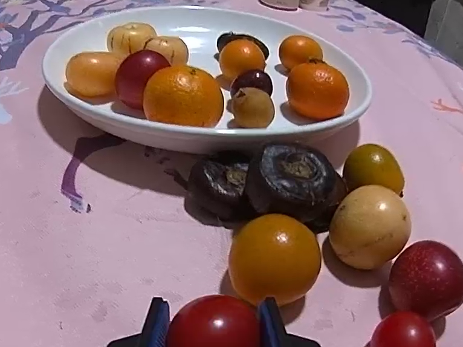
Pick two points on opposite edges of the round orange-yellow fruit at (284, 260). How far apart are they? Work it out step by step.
Real span ≈ 3.7 cm
Edge pixels: (228, 257), (321, 263)
Span in pixels = √((321 - 228)² + (263 - 257)²) = 93 px
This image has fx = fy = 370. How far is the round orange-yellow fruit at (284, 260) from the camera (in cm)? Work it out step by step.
Distance from the camera = focal length · real span / span in pixels = 370 · 3.7 / 93 = 14.7 cm
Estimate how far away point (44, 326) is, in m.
0.137
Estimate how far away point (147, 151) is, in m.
0.225
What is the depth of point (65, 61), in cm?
25.8
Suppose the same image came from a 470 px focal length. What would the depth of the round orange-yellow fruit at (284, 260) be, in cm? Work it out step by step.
Distance from the camera = focal length · real span / span in pixels = 470 · 3.7 / 93 = 18.7 cm
